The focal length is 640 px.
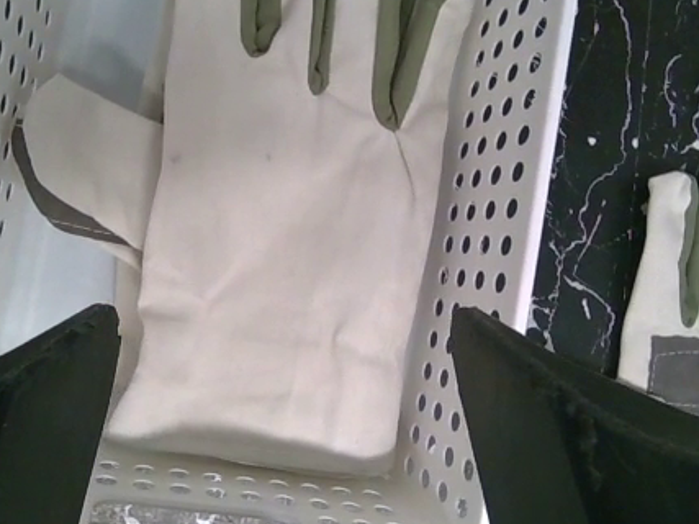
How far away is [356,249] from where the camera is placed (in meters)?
0.290

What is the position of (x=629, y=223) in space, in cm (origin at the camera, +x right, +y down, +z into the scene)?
(15.0, -2.1, 36.0)

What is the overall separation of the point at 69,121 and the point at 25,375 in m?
0.164

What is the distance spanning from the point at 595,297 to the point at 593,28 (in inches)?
5.66

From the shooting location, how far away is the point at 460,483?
0.855 feet

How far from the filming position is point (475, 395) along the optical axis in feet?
0.442

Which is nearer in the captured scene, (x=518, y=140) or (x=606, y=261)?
(x=518, y=140)

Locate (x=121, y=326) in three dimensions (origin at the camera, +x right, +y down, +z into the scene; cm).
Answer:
(-9.6, 2.7, 26.3)

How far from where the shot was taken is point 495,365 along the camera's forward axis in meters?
0.122

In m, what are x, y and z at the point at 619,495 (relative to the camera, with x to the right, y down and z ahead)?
(0.031, 0.027, 0.078)

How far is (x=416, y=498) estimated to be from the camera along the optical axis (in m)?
0.286

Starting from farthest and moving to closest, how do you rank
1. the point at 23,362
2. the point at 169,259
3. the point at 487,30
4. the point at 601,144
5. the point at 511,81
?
the point at 601,144
the point at 487,30
the point at 511,81
the point at 169,259
the point at 23,362

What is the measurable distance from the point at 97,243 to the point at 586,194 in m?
0.251

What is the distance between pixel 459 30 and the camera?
304 millimetres

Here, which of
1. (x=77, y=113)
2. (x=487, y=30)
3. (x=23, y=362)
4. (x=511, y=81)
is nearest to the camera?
(x=23, y=362)

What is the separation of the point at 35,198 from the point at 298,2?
0.138m

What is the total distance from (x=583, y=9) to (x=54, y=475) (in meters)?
0.346

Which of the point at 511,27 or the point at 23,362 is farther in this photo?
the point at 511,27

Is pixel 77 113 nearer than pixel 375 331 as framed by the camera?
Yes

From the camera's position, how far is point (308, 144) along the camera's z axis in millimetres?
287

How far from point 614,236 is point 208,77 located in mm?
231

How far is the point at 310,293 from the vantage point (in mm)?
286

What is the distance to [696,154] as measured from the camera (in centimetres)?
37.2
